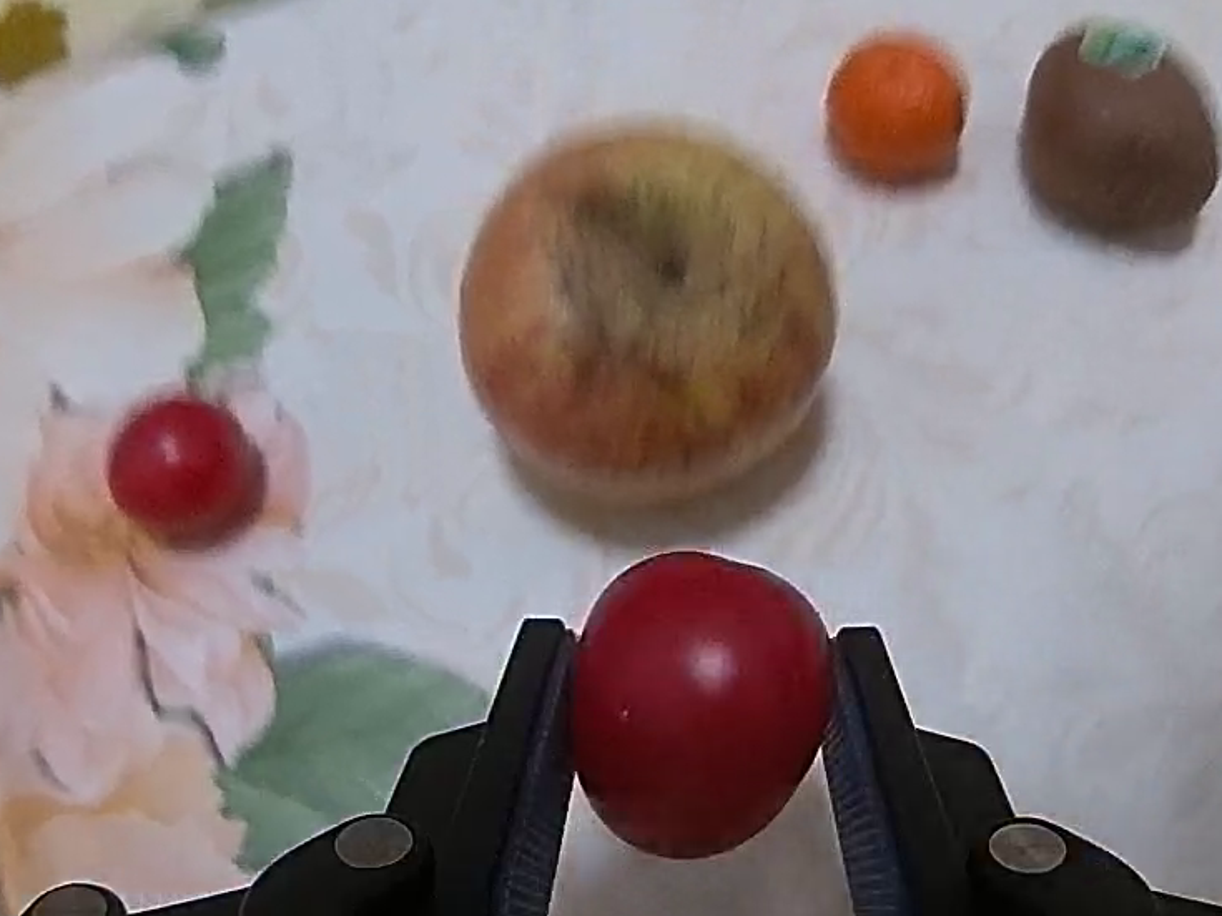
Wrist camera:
Suppose a person claims the red tomato located at x=705, y=662 is closer to the lens than the small red fruit located at x=188, y=474. Is that person wrong or right?
Answer: right
Would `dist(the small red fruit located at x=188, y=474) > dist(the red tomato located at x=705, y=662)` evaluate to true, with dist measured from the camera?
Answer: yes
If a tape measure were stretched from the small red fruit located at x=188, y=474 to the red tomato located at x=705, y=662, which way would it unroll in the image, right or left?
Answer: right
Listing them left to right as the camera sees them, which should I name first, the red tomato located at x=705, y=662 or the small red fruit located at x=188, y=474?
Answer: the small red fruit
